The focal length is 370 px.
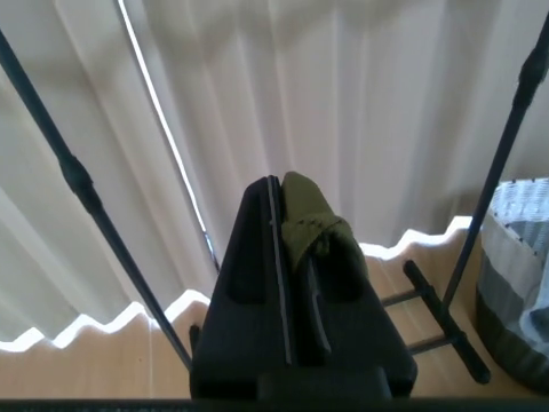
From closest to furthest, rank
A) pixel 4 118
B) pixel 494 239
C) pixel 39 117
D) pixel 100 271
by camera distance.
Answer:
pixel 39 117 < pixel 4 118 < pixel 494 239 < pixel 100 271

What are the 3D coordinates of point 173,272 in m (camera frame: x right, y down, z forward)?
(-0.321, 0.208, 1.143)

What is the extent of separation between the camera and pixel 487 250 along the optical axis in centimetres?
92.2

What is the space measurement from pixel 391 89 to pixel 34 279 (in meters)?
1.08

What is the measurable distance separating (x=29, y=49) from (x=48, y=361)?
0.97m

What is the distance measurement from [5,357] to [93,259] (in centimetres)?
52.5

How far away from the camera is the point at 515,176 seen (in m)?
1.20

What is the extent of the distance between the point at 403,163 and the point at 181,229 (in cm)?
63.0

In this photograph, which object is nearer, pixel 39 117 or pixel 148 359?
pixel 39 117

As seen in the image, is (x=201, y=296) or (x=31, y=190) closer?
(x=31, y=190)

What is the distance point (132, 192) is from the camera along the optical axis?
0.90 meters

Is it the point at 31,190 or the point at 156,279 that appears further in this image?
the point at 156,279

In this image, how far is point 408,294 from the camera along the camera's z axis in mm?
1194

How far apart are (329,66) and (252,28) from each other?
7.48 inches

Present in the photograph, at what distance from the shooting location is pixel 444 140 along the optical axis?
1.02 m

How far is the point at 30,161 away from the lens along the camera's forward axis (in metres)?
0.77

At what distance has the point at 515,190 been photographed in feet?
2.95

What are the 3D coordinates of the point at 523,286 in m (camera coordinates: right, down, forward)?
(0.512, 0.167, 0.804)

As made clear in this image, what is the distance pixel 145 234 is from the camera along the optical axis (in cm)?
99.2

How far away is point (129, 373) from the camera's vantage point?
1.09 metres

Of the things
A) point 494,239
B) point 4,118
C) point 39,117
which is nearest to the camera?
point 39,117

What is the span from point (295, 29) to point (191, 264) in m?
0.71

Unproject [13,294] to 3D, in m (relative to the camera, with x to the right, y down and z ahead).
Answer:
(-0.753, 0.255, 1.014)
